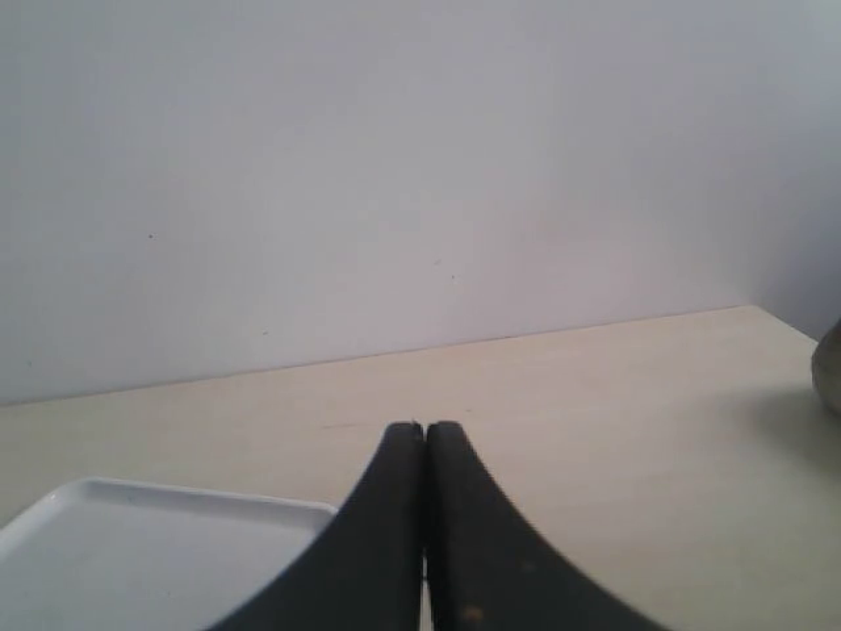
Question: how much do we shift the wrist sideways to center the fingers on the white tray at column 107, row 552
Answer: left 21.3 cm

Question: How much farther forward along the gripper's pointing direction is the white tray than the fingertips?
Answer: 25.9 cm

Question: how far is the white tray off the gripper line vertically in the hand cam
Answer: down 25.1 cm

